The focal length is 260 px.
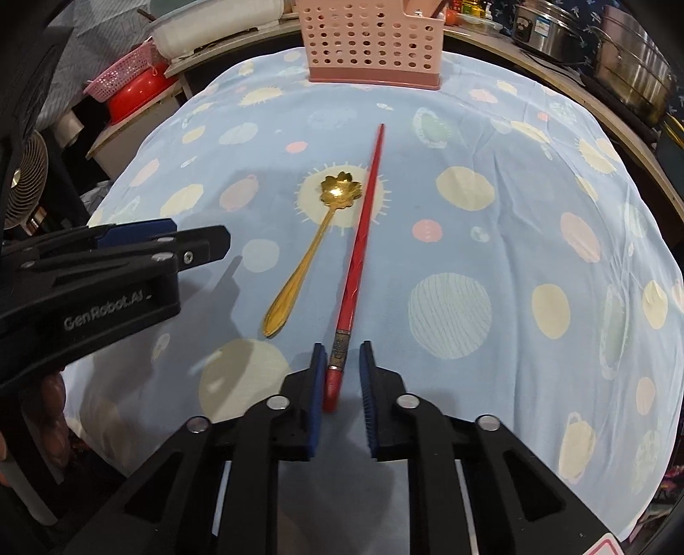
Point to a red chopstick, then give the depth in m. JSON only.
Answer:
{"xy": [361, 230], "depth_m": 0.160}

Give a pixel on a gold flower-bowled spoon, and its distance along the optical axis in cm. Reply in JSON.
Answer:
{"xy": [316, 243], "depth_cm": 16.1}

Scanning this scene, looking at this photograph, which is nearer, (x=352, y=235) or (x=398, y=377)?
(x=398, y=377)

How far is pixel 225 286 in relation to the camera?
0.495 feet

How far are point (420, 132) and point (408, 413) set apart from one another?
0.772 ft

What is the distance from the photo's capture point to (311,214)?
17.3cm

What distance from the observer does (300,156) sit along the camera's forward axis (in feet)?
0.671

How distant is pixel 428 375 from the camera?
11.9 centimetres

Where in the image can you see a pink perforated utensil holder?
[372, 41]

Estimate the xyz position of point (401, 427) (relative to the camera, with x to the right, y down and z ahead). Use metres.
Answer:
(0.017, 0.042, 0.071)

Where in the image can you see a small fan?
(25, 183)

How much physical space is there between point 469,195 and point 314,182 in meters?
0.115

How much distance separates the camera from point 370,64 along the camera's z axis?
251mm

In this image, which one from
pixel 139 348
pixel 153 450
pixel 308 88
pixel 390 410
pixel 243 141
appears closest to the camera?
pixel 390 410

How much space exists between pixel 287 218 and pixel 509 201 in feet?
0.542

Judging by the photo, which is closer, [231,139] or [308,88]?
[231,139]

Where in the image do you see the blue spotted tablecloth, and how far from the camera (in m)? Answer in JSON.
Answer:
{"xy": [491, 222], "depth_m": 0.158}

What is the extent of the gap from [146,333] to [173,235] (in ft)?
0.289

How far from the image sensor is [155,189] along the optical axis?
0.213 m

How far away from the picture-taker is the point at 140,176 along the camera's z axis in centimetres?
23.3

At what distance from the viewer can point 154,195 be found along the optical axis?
8.20 inches

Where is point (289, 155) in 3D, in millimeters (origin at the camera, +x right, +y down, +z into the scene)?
(-47, -115, 208)
